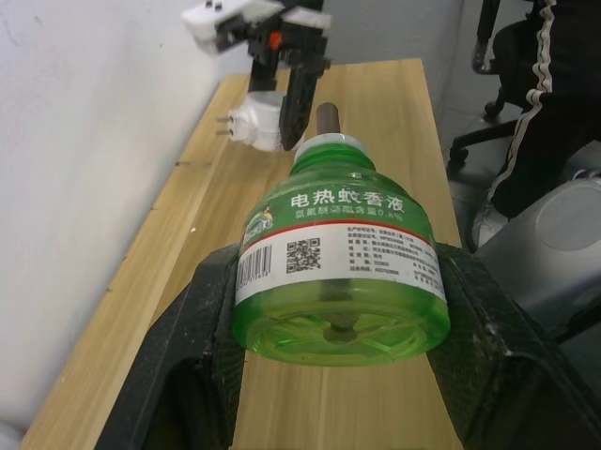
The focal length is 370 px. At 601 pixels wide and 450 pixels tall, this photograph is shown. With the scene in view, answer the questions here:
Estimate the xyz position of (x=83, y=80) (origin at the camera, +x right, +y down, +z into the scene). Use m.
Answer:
(-0.177, -0.115, 0.299)

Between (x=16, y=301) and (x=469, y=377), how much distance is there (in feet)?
0.92

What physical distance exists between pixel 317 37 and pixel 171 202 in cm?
20.7

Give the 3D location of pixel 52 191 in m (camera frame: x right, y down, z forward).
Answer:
(-0.181, -0.022, 0.268)

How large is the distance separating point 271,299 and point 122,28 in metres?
0.38

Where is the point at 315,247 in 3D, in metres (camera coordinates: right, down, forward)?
(0.003, 0.005, 0.064)

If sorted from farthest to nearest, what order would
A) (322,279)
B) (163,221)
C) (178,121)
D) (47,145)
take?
(178,121)
(163,221)
(47,145)
(322,279)

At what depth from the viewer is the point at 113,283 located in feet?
1.00

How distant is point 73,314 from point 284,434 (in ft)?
0.62

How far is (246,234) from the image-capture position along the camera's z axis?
79 millimetres

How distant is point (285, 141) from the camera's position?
0.33m

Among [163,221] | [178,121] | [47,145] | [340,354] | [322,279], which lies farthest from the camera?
[178,121]

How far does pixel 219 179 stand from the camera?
1.245ft

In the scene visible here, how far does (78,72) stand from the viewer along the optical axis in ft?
0.96

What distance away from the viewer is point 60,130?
0.907 feet

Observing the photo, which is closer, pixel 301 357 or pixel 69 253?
pixel 301 357

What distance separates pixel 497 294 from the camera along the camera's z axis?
0.07m

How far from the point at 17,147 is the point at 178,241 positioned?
13.3 cm

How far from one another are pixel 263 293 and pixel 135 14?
0.40 meters

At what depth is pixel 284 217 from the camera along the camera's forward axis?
0.231 feet

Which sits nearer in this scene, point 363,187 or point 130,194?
point 363,187

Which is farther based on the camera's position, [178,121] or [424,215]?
[178,121]

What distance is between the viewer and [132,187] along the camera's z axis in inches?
14.03
